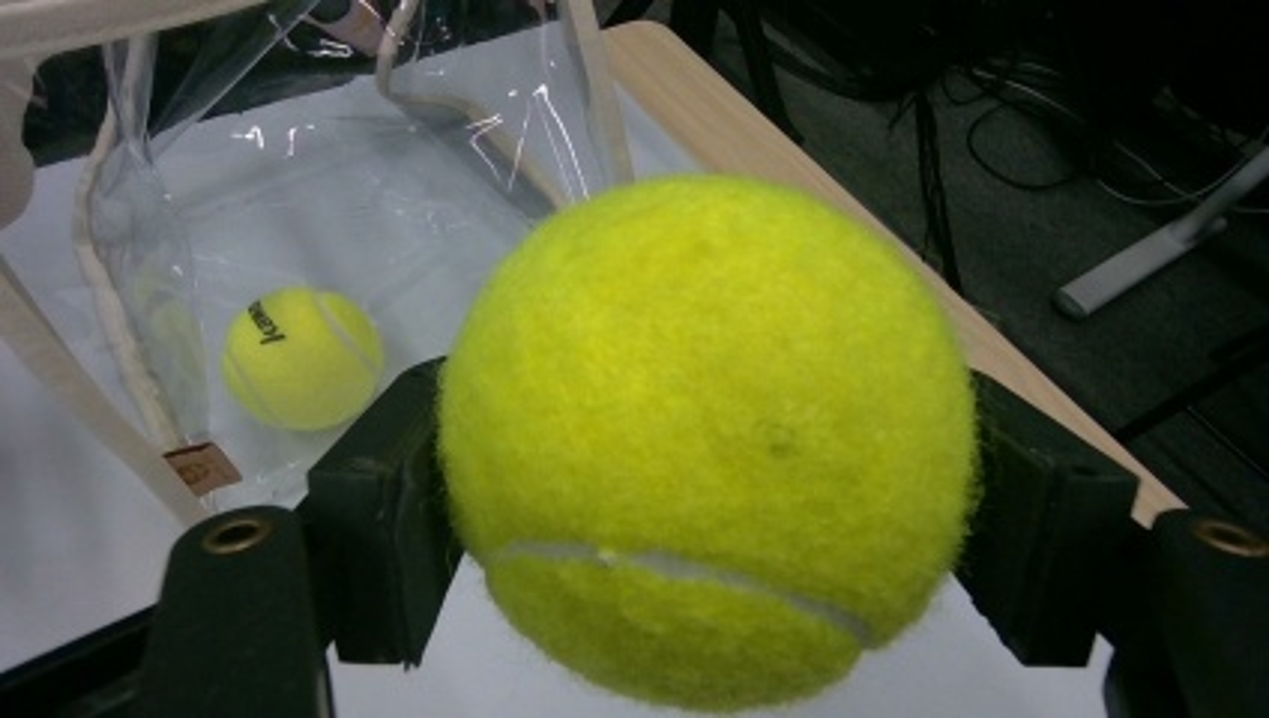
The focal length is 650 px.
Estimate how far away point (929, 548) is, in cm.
6.4
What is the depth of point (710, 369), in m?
0.061
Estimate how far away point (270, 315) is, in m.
0.277
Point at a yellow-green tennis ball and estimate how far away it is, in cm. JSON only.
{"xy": [300, 360], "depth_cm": 27.4}
